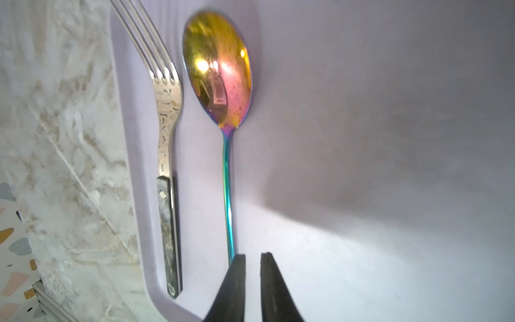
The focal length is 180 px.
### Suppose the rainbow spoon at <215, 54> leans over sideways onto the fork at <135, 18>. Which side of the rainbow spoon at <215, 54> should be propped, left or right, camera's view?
Left

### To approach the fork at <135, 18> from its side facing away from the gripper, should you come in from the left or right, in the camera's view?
Left

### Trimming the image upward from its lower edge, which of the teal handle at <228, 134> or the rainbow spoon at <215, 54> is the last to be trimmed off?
The rainbow spoon

